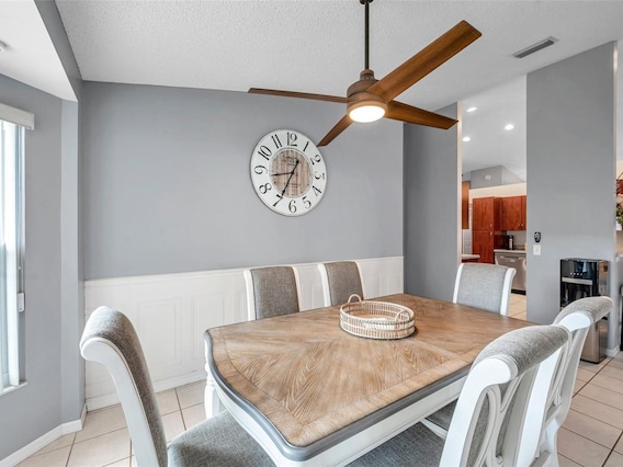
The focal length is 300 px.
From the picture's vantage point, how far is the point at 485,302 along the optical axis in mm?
2119

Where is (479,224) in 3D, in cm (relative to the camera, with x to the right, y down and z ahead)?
(370, -20, 665)

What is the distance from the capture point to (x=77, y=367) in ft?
6.87

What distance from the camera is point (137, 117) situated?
253 cm

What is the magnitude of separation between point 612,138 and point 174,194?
3.93 meters

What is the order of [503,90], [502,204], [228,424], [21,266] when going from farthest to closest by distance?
[502,204], [503,90], [21,266], [228,424]

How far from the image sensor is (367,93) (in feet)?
5.06

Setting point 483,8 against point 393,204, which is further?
point 393,204

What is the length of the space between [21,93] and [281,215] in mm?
2029

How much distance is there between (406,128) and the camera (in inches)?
180

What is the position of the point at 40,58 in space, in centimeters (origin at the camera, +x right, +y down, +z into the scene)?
(-142, -92, 161)

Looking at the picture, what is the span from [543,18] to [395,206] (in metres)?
2.20

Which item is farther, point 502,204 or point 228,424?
point 502,204

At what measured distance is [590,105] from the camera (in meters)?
2.86

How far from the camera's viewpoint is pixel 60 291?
2.04 meters

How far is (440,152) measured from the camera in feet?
13.5

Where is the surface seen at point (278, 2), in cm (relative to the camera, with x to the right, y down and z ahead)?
(-20, -143, 188)

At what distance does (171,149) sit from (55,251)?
115cm

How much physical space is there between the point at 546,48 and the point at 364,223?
2.31 m

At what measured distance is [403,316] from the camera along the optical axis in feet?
5.33

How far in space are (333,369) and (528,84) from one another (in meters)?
3.70

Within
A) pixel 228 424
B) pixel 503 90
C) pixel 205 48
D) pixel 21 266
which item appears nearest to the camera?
pixel 228 424
